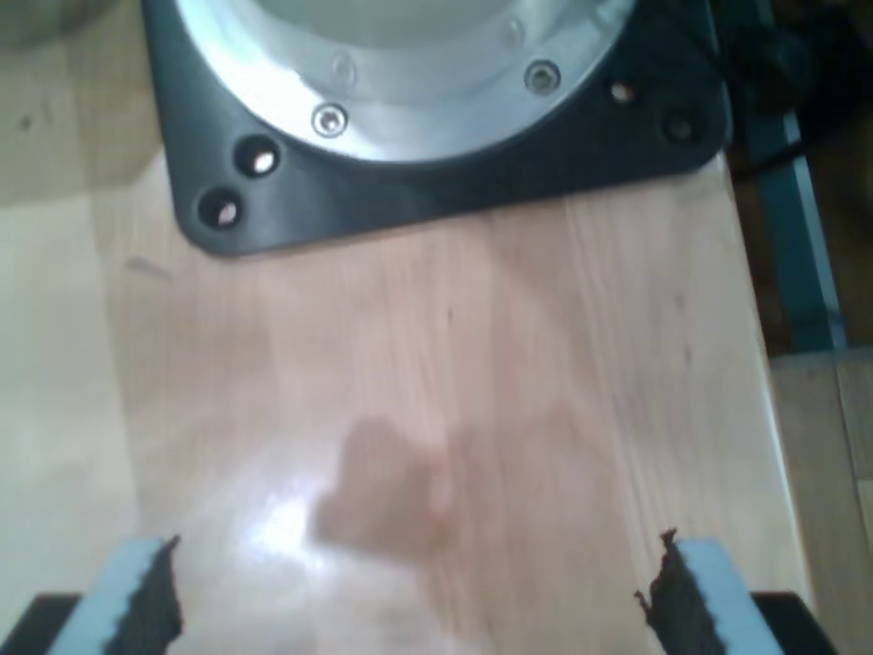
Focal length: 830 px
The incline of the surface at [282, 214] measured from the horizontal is 1 deg.
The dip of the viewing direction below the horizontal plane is 85 deg.
